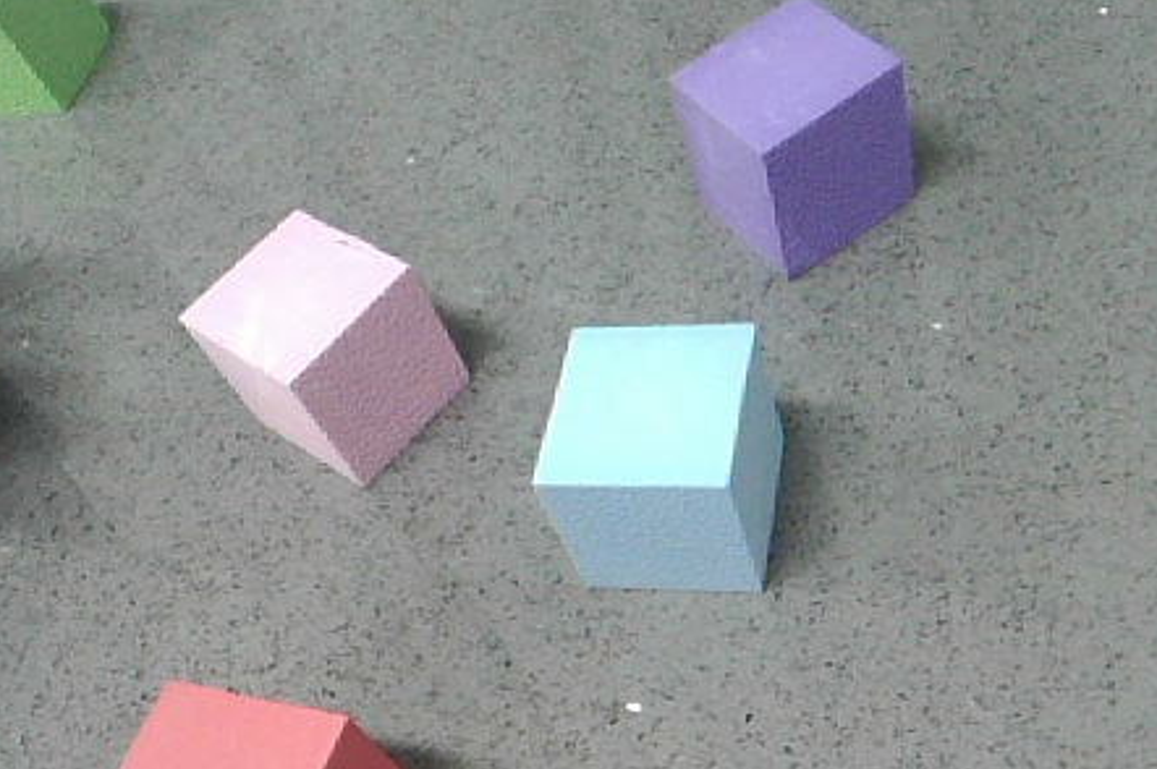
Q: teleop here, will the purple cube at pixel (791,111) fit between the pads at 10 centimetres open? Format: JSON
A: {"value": true}
